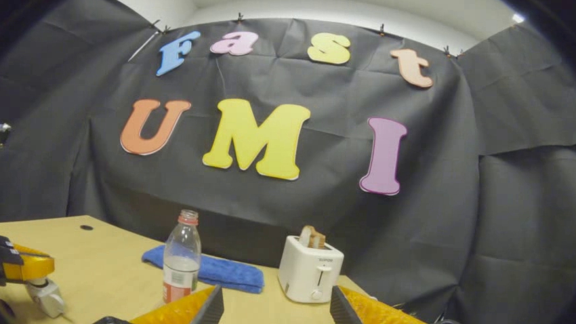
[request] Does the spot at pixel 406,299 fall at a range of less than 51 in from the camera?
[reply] yes
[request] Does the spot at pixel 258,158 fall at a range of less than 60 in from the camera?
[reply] yes
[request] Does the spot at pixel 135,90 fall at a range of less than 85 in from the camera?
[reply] yes
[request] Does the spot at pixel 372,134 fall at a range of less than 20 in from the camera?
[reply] no
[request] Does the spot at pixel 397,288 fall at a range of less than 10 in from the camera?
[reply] no
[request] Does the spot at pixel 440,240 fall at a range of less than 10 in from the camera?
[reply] no
